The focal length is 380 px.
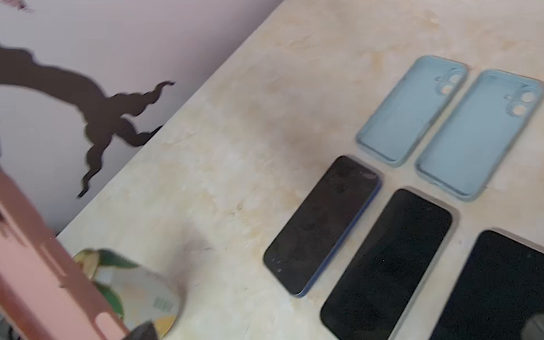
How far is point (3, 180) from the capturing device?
200 mm

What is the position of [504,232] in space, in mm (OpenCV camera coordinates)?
(207, 53, 311)

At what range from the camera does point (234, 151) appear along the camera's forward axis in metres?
0.575

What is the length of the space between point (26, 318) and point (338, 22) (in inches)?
21.48

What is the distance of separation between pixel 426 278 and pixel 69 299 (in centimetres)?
26.6

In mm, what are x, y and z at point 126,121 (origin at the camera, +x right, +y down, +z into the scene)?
(-263, -90, 764)

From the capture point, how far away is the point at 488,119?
0.367 metres

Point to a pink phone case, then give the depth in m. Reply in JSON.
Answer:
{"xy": [53, 288], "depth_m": 0.201}

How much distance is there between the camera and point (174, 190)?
602mm

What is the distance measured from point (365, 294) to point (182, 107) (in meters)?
0.502

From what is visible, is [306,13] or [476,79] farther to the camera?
[306,13]

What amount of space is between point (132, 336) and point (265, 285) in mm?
339

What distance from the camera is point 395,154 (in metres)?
0.412

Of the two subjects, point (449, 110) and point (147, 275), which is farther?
point (147, 275)

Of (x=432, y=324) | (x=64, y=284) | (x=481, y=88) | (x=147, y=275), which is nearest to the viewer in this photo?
(x=64, y=284)

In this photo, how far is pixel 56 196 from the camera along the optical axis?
756 mm

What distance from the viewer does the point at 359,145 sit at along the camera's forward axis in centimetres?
44.6

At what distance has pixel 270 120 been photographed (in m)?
0.568
